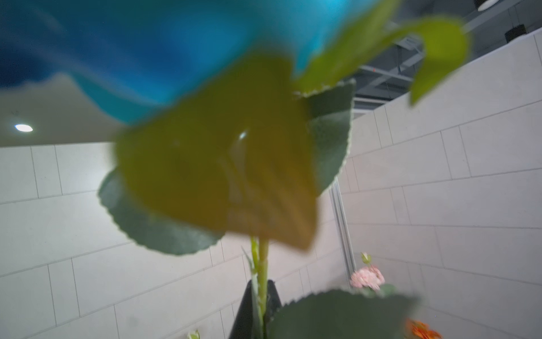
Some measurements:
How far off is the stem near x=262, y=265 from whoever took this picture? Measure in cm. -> Roughly 9.1 centimetres from the viewpoint.
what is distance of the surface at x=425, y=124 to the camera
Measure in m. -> Looks like 0.582 metres.
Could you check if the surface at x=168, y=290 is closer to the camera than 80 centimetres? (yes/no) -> yes
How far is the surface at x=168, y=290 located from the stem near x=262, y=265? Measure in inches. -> Straight line: 21.0 inches.
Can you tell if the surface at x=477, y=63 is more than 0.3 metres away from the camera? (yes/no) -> yes
